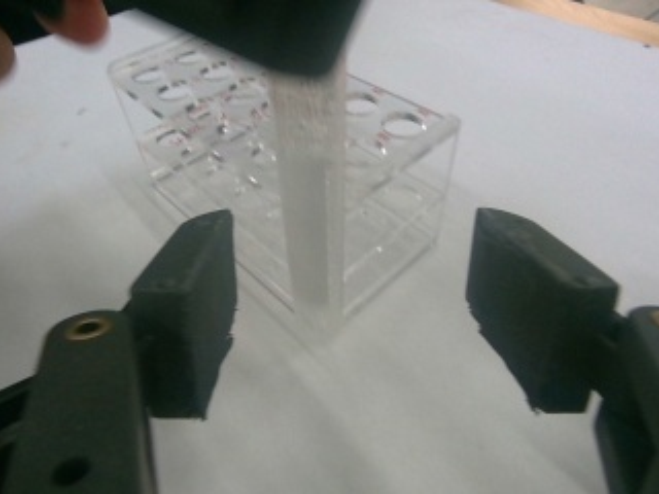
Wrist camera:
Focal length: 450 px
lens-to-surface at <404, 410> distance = 17.6 centimetres
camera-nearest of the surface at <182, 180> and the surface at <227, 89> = The surface at <227, 89>
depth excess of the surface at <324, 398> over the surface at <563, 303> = 10.7 centimetres
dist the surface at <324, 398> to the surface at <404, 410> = 3.2 centimetres
